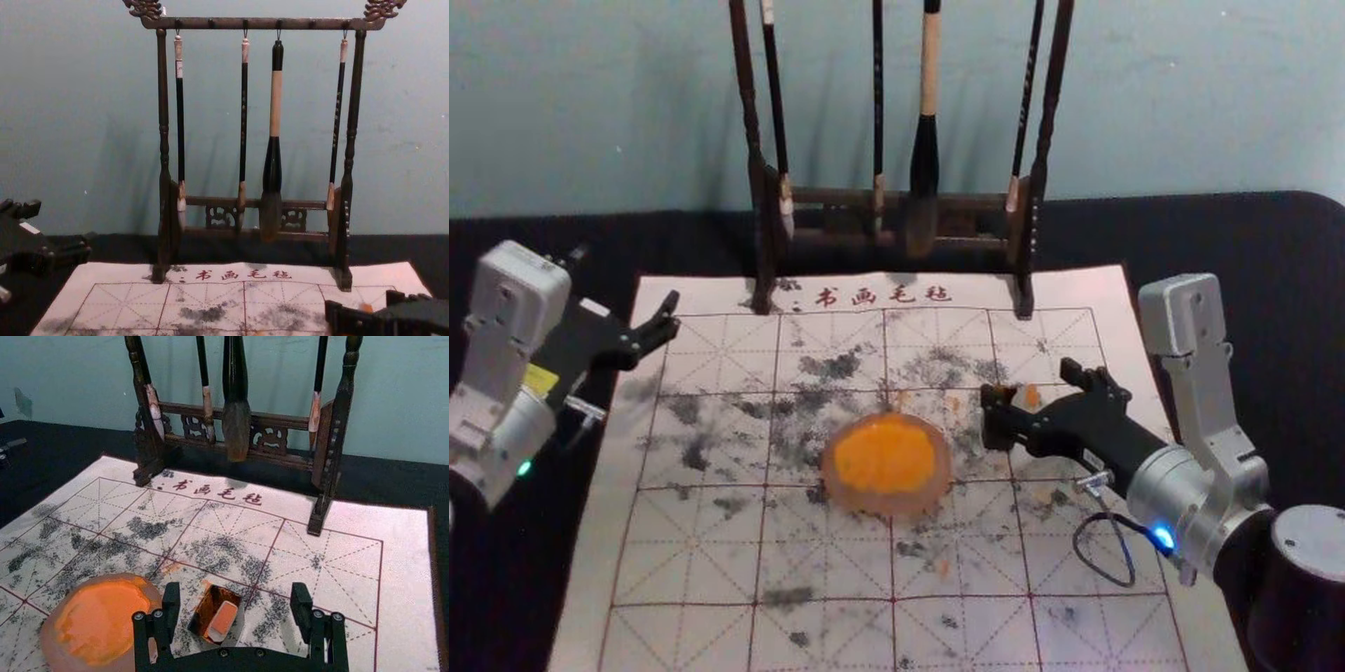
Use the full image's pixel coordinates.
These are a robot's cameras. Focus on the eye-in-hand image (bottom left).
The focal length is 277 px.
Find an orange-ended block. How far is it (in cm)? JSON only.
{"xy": [222, 618], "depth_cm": 16.2}
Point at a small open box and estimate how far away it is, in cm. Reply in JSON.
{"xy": [204, 612], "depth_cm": 20.0}
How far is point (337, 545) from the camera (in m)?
0.28
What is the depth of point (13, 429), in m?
0.66
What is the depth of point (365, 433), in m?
0.38
